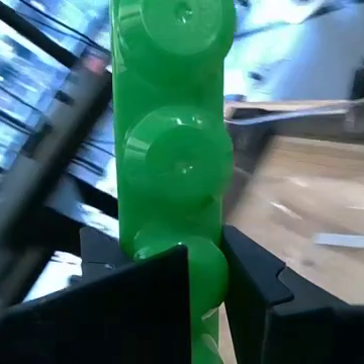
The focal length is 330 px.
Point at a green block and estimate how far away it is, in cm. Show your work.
Location: (173, 132)
Edge pixels: (117, 182), (227, 182)
Size in pixels = 227 − 117 = 110 px
True size ≈ 2.9 cm
Depth = focal length × true size / size in pixels = 330 × 2.9 / 110 = 8.7 cm
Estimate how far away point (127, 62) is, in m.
0.083
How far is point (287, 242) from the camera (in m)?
0.285
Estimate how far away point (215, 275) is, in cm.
8.4
